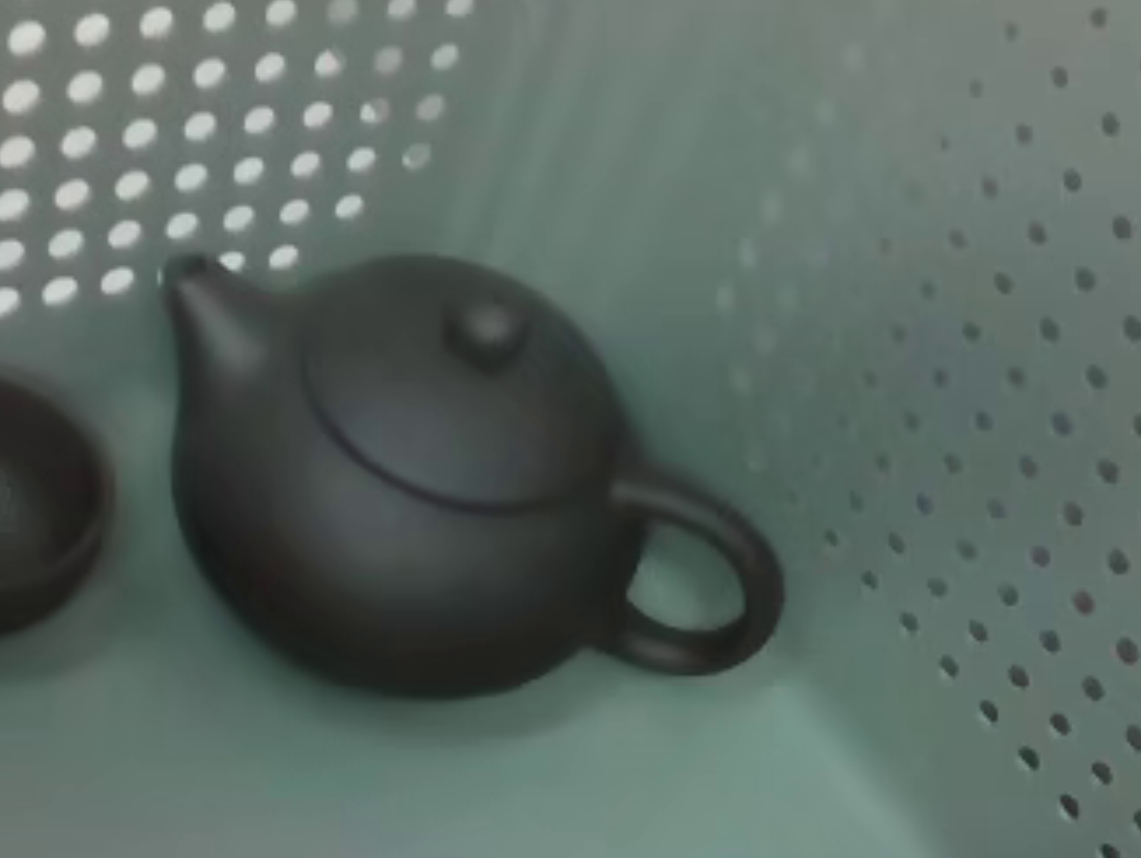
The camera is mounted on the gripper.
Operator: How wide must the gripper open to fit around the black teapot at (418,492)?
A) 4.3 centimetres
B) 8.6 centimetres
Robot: B
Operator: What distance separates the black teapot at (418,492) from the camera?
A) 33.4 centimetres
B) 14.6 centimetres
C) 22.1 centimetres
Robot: A
